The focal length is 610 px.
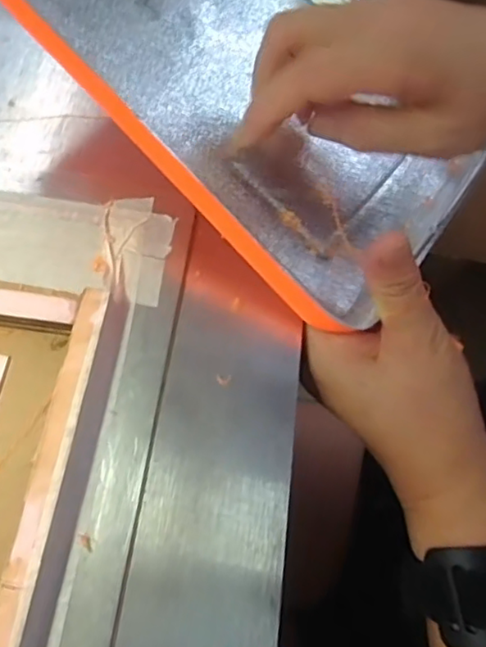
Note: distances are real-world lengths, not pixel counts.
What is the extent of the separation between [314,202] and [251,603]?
176 millimetres

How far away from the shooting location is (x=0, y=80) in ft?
1.047

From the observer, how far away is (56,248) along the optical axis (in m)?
0.275

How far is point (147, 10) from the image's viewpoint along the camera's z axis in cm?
28.2

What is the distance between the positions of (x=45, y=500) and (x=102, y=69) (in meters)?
0.182

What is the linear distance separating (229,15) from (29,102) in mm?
118

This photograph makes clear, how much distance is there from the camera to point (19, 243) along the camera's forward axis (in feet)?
0.901

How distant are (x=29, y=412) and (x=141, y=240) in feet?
0.301

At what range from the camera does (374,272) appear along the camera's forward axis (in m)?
0.254

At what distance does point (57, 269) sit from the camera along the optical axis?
0.886ft

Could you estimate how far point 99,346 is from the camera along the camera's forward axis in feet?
0.807

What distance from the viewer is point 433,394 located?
10.31 inches

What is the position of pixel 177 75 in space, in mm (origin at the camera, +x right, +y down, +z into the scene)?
(-32, -120, 279)

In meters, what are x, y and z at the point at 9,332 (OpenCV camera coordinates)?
(-0.102, 0.003, 0.257)

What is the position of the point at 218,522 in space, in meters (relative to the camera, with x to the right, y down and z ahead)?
(-0.011, 0.073, 0.238)

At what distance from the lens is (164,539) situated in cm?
23.3
